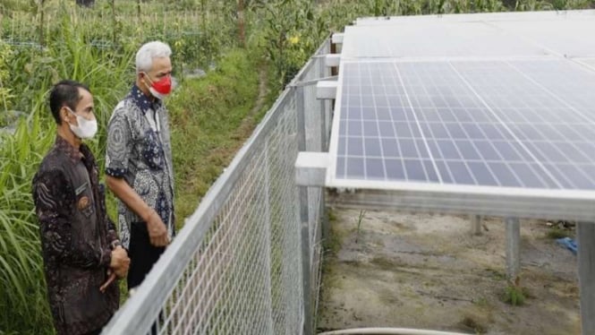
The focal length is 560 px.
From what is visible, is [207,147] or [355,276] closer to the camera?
[355,276]

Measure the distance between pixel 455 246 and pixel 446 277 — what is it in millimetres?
582

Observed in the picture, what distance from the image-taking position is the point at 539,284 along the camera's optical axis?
14.4 feet

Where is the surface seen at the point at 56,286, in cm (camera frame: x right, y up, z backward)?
(-104, -51, -239)

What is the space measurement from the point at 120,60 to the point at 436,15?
4.85 metres

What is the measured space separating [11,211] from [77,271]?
985mm

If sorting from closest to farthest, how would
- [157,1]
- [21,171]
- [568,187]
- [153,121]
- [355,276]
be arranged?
1. [568,187]
2. [153,121]
3. [21,171]
4. [355,276]
5. [157,1]

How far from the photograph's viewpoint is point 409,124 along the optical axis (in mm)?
2016

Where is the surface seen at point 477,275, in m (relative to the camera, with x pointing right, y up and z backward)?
(1.46, -0.87, -4.50)

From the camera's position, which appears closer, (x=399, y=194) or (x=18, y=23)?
(x=399, y=194)

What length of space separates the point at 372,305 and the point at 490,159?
2683 millimetres

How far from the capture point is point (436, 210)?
139 cm

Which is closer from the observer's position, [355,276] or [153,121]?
[153,121]

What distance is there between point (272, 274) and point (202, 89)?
7.34 meters

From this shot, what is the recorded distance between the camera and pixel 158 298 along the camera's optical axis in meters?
1.01

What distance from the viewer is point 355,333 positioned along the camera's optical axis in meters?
3.60

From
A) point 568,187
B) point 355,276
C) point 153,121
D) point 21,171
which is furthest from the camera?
point 355,276

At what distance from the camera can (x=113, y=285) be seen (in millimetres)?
2633

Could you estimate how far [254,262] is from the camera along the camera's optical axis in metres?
2.06

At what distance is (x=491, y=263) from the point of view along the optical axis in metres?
4.71

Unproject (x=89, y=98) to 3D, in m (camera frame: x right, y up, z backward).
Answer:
(-0.95, 0.32, -2.52)

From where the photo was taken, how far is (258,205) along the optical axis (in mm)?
2090

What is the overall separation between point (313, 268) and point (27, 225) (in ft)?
5.86
